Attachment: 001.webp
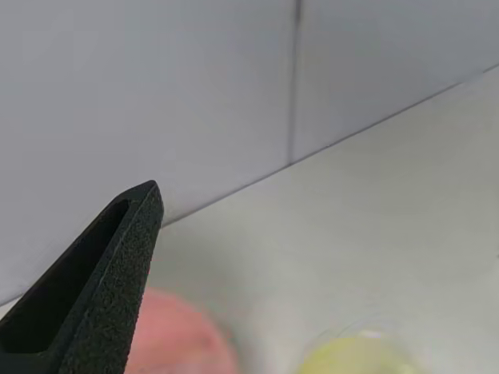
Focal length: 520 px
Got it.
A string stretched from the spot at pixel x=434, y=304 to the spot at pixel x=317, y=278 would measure 97 mm.
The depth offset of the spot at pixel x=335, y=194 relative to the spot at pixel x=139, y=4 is 170 mm.
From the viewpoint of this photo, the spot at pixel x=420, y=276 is 412 mm away.
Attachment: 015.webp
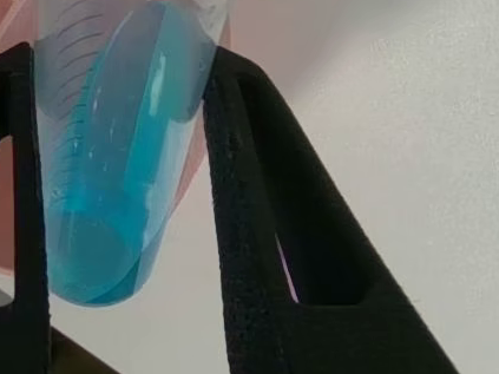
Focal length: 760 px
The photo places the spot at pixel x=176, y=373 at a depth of 360 mm.
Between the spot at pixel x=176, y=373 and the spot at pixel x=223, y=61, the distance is 261 mm.
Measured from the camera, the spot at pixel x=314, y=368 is 78 mm away.
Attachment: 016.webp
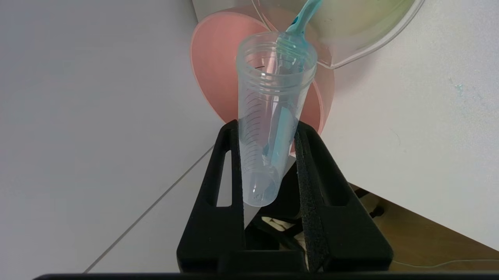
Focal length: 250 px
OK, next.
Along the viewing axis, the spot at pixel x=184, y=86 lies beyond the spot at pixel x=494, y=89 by 169 mm.
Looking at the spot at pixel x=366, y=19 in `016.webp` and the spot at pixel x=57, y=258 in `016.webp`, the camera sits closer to the spot at pixel x=366, y=19 in `016.webp`.
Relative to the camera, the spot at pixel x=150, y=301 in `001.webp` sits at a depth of 326 mm.
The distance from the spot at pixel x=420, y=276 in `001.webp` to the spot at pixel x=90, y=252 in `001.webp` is 363 mm.
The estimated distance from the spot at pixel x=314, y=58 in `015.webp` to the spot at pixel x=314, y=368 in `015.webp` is 194 mm.
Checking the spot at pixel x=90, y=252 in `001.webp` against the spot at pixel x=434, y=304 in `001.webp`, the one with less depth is the spot at pixel x=90, y=252 in `001.webp`.
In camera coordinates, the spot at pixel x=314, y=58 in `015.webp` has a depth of 262 mm.
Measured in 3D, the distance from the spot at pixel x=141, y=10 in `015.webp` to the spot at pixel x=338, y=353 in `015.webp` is 53 mm.
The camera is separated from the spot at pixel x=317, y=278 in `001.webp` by 417 mm.
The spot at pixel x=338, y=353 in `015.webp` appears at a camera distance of 80 mm.
